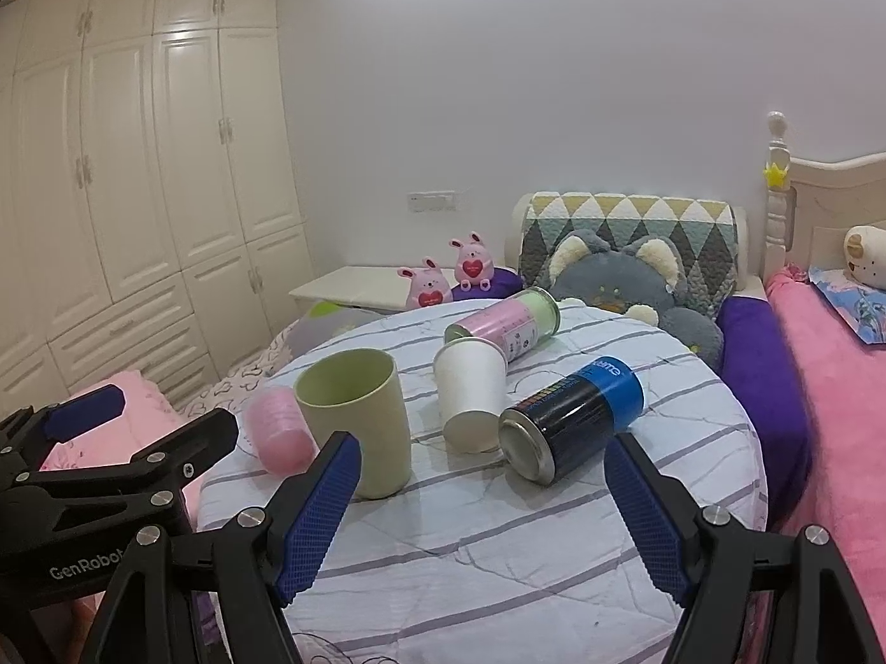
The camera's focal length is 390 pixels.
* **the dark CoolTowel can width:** 6.0 centimeters
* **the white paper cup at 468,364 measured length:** 10.3 centimeters
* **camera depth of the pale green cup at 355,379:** 29.6 centimeters
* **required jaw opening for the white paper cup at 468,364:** 5.5 centimeters
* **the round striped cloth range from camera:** 19.6 centimeters
